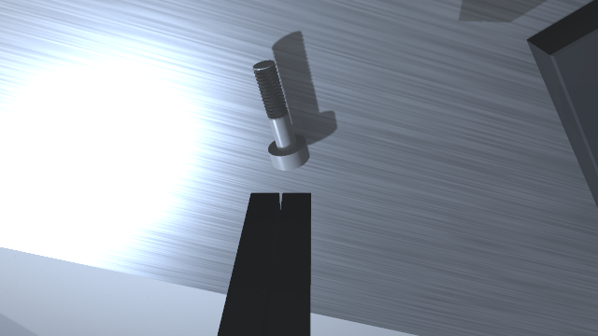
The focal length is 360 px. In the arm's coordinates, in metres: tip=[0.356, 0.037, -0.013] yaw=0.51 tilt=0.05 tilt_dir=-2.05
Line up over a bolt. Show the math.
Bolt: at (286, 144)
Going straight down, the gripper lands at: (298, 117)
Error right in the image ≈ -0.005 m
Error up in the image ≈ -0.006 m
Image right, in the arm's axes = (cos(yaw), sin(yaw)) = (cos(0.51), sin(0.51)) = (0.873, 0.488)
Image up, in the arm's axes = (-sin(yaw), cos(yaw)) = (-0.488, 0.873)
Move = error right × image right + error up × image up = -0.005 × (0.873, 0.488) + (-0.006) × (-0.488, 0.873) = (-0.001, -0.008) m
Goal = tip + move = (0.356, 0.037) + (-0.001, -0.008) = (0.355, 0.029) m
Distance to move = √((-0.001)² + (-0.008)²) = 0.008 m
Lined up before moving (within 0.02 m)? 0.008 < 0.02, so yes
